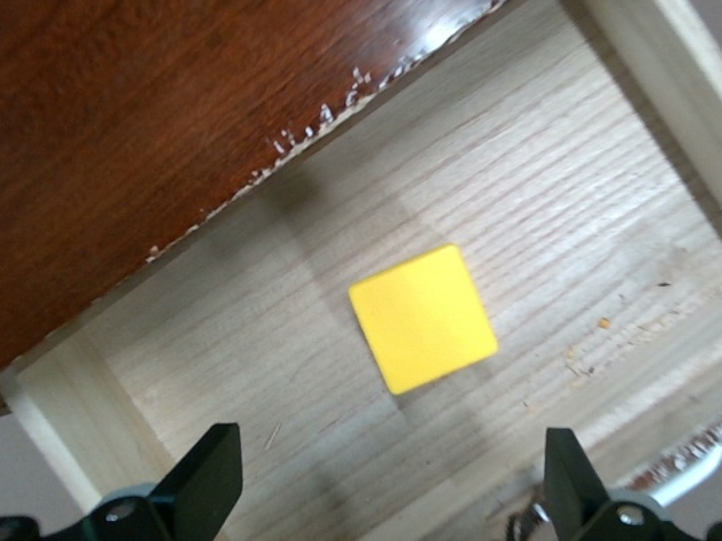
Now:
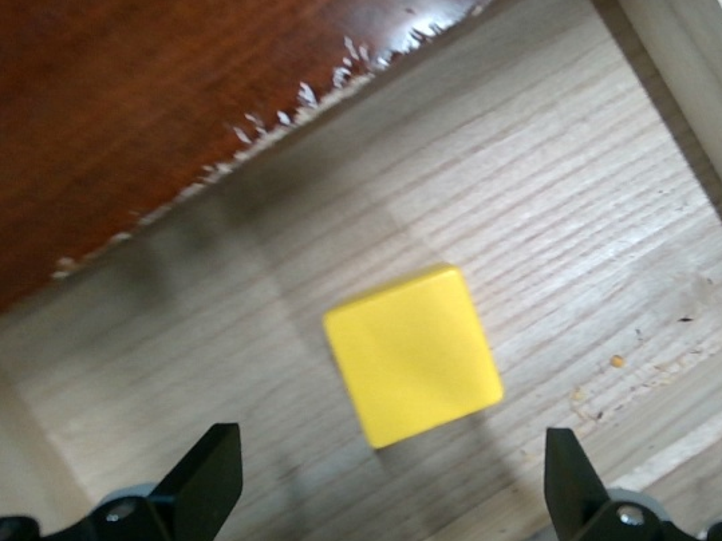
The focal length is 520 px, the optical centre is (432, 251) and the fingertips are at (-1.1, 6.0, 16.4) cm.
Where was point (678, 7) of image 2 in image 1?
[635, 15]
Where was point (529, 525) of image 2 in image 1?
[528, 459]
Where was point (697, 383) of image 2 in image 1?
[674, 339]
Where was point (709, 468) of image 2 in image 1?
[676, 404]
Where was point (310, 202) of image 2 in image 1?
[334, 199]
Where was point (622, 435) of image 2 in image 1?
[608, 384]
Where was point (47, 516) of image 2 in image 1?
[138, 462]
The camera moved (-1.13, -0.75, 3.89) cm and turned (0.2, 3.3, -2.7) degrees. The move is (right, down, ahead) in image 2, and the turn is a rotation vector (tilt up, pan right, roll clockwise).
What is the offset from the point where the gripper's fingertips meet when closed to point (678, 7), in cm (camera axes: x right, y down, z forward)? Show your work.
In image 1: (635, 15)
Lens distortion: small
With the camera's turn undone = (635, 15) rotated by (-0.2, -3.3, 2.7) degrees = (611, 31)
Shift in x = 611 - 678 = -67 px
Pixels from centre = 611 - 432 = 179 px
Depth = (focal length * move right - pixels from centre * move ahead) / shift = (520 * (-1.13) - 179 * 3.89) / (-67) = (-587.6 - 696.31) / (-67) = -1283.91 / (-67) = 19.2 cm
Right of the camera: about 9.2 cm
Down from the camera: about -9.1 cm
Offset = (right, down, depth) - fingertips = (9.2, -9.1, 19.2) - (-1.1, 6.0, 16.4) = (10.3, -15.1, 2.8) cm
Is that point where the fingertips would close? no
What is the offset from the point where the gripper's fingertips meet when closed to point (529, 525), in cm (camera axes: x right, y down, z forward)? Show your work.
In image 1: (528, 459)
Lens distortion: small
With the camera's turn undone = (528, 459) rotated by (-0.2, -3.3, 2.7) degrees = (488, 463)
Shift in y = 463 - 525 = -62 px
Pixels from centre = 463 - 251 = 212 px
Depth = (focal length * move down - pixels from centre * move ahead) / shift = (520 * (-0.75) - 212 * 3.89) / (-62) = (-390 - 824.68) / (-62) = -1214.68 / (-62) = 19.6 cm
Right of the camera = (x - centre x) * depth / focal length = (529 - 432) * 19.6 / 520 = 3.7 cm
Down from the camera = (y - centre y) * depth / focal length = (525 - 251) * 19.6 / 520 = 10.3 cm
Offset = (right, down, depth) - fingertips = (3.7, 10.3, 19.6) - (-1.1, 6.0, 16.4) = (4.8, 4.3, 3.2) cm
Is that point where the fingertips would close? no
